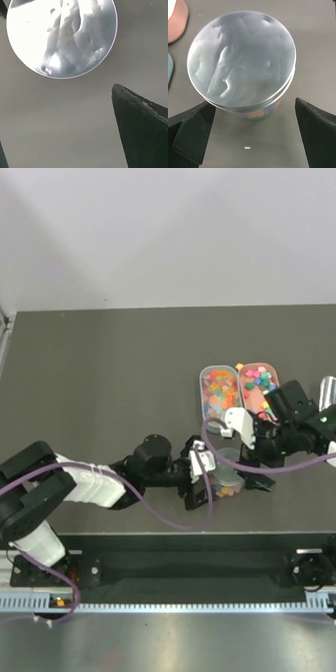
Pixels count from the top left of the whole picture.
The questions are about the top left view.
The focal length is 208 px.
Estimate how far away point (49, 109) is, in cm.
28.3
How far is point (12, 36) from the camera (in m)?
0.161
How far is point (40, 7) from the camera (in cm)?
15.4
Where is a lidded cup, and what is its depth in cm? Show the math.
Location: (62, 22)
Endpoints: (6, 22), (116, 22)
Apparent span = 116 − 6 = 110 px
Real span ≈ 8.4 cm
Depth = focal length × real span / apparent span = 208 × 8.4 / 110 = 15.9 cm
